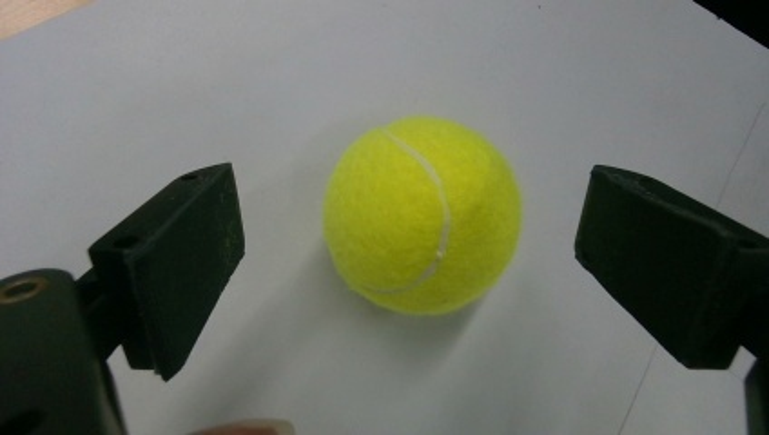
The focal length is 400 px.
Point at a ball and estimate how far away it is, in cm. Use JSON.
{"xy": [421, 214], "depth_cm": 10.5}
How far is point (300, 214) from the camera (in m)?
0.162
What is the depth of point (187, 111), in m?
0.172
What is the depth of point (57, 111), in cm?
16.1
